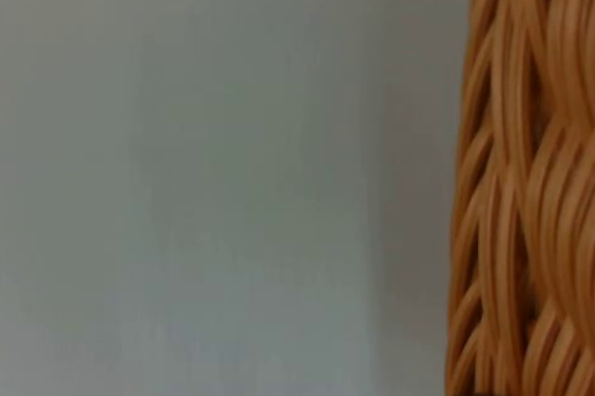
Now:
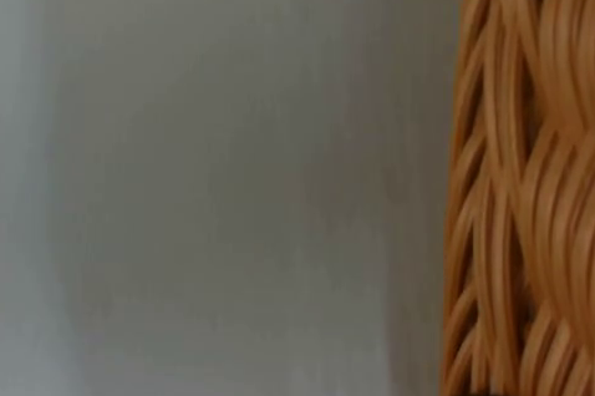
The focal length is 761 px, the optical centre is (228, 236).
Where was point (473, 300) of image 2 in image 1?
moved
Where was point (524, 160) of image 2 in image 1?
moved
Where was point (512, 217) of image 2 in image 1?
moved
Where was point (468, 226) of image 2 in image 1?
moved
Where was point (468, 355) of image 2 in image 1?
moved
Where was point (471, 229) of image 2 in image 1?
moved
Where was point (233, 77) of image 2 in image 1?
out of view
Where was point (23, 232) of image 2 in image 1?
out of view
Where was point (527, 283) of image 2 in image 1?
moved
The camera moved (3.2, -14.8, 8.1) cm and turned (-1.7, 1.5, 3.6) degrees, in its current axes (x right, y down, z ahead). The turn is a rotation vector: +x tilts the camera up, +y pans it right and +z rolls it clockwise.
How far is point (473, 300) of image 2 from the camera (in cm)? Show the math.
Same point in image 1: it moved, so can't triangulate
Depth ≈ 13.7 cm
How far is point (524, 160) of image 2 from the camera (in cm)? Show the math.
Same point in image 1: it moved, so can't triangulate
Depth ≈ 11.8 cm
